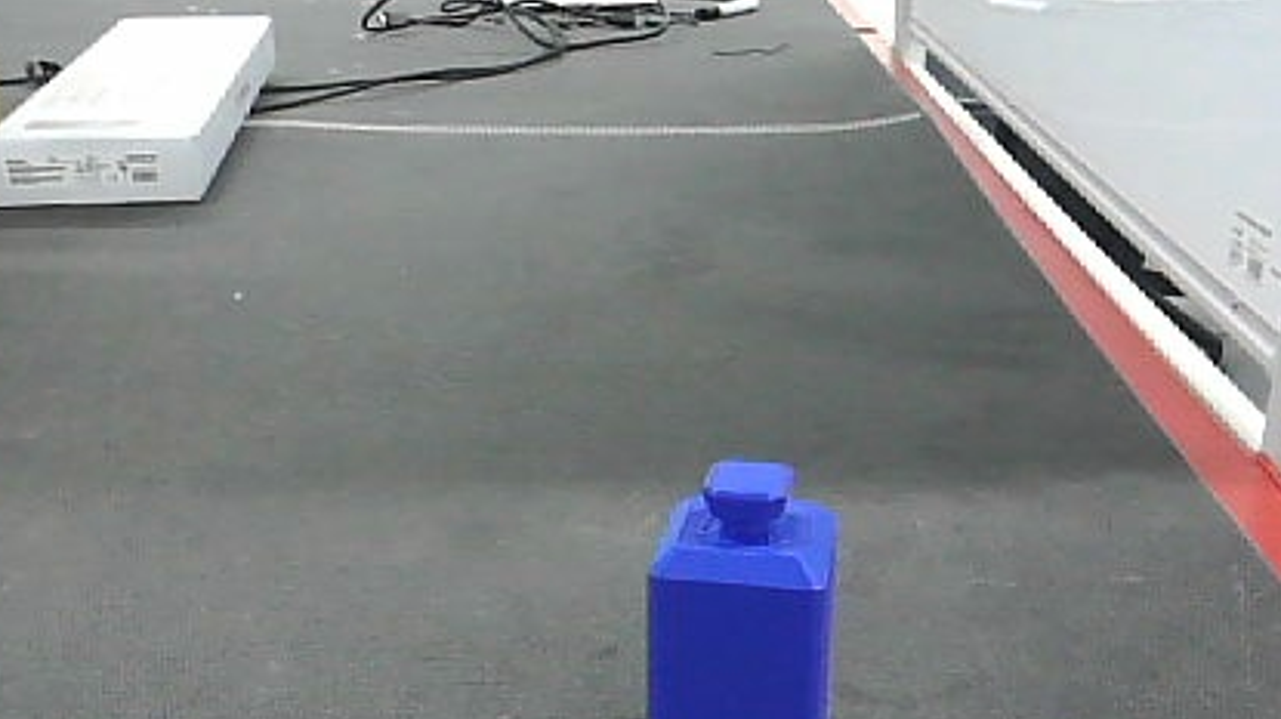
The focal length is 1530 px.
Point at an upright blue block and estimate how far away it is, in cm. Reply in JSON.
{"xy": [742, 646], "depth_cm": 39.1}
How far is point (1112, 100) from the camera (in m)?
0.929
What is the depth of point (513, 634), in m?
0.502
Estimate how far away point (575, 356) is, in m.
0.761
